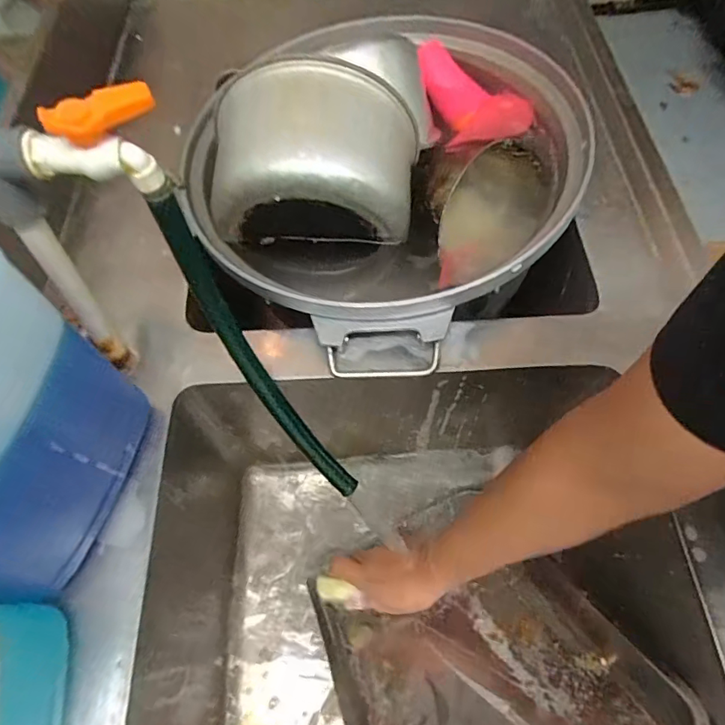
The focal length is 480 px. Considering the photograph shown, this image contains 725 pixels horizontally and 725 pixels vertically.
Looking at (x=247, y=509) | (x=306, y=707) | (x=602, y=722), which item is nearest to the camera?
(x=602, y=722)

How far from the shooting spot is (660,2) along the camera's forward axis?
83.58 inches

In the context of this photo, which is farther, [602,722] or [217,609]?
[217,609]

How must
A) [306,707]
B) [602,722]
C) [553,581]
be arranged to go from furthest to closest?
1. [306,707]
2. [553,581]
3. [602,722]

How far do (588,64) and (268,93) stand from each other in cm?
49.2

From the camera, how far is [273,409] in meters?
0.478

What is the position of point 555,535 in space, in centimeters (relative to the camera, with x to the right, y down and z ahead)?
(16.7, 15.0, 41.5)

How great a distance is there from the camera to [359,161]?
45.0 cm

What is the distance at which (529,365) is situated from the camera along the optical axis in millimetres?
485

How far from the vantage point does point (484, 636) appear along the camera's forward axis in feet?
1.820

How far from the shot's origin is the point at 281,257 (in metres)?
0.554

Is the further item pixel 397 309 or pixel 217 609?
pixel 217 609

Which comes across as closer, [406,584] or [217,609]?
[406,584]

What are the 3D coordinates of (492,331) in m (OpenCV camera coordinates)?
(0.136, -0.032, 0.503)

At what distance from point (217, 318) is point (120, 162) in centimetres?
15.2

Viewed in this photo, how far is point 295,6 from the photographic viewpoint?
85.8 centimetres

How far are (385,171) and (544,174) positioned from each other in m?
0.233

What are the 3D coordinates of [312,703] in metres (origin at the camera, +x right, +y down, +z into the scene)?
(-0.063, 0.430, 0.605)

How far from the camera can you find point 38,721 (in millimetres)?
325

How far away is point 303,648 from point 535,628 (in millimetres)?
296

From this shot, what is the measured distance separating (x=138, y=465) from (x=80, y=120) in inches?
11.44

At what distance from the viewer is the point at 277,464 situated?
0.731 metres

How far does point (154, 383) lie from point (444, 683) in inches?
17.60
